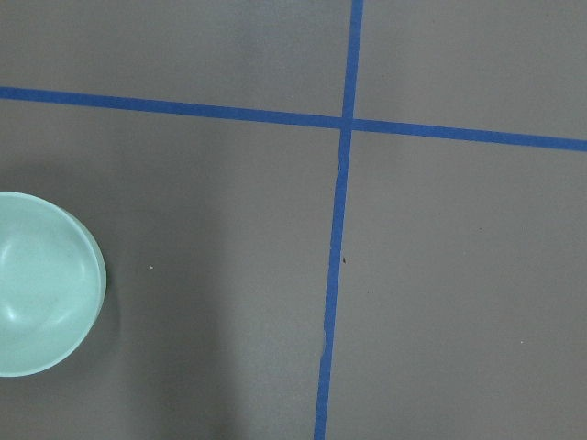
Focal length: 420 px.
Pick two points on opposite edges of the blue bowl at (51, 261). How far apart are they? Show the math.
True size ~ 11.8 cm
Edge pixels: (53, 204), (53, 365)
Size in pixels = 365 - 204 = 161 px
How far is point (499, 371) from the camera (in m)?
0.388
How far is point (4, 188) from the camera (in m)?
0.361
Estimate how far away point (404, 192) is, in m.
0.377
